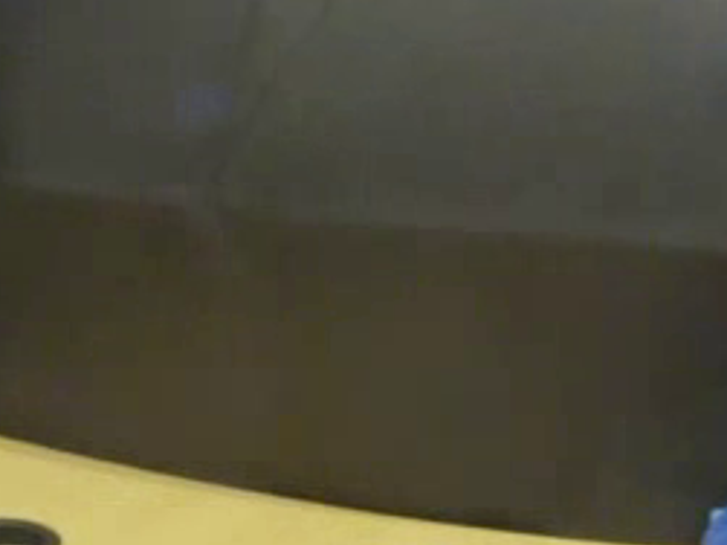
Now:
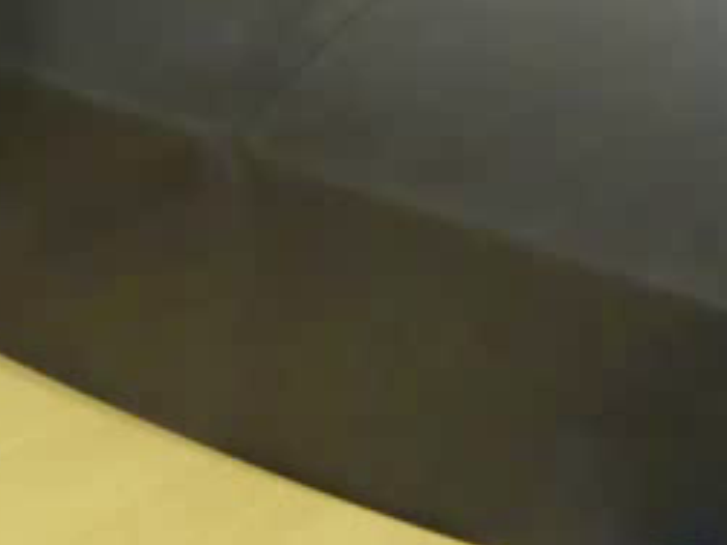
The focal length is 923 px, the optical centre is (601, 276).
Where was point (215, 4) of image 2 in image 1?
[161, 70]
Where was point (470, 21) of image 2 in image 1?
[405, 29]
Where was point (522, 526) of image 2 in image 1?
[585, 506]
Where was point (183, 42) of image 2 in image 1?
[141, 113]
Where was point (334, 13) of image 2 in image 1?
[273, 52]
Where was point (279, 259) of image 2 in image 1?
[288, 297]
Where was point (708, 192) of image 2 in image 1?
[682, 142]
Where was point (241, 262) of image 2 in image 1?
[254, 308]
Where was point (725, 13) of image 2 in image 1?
out of view
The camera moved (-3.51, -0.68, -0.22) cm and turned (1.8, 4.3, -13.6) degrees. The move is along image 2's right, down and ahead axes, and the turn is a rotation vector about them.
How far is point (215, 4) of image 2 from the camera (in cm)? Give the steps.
Match in image 1: (161, 70)
Lens distortion: too large to triangulate
Depth by eye ≈ 46.6 cm
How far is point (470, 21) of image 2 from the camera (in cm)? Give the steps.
Match in image 1: (405, 29)
Lens distortion: too large to triangulate
Depth by eye ≈ 48.8 cm
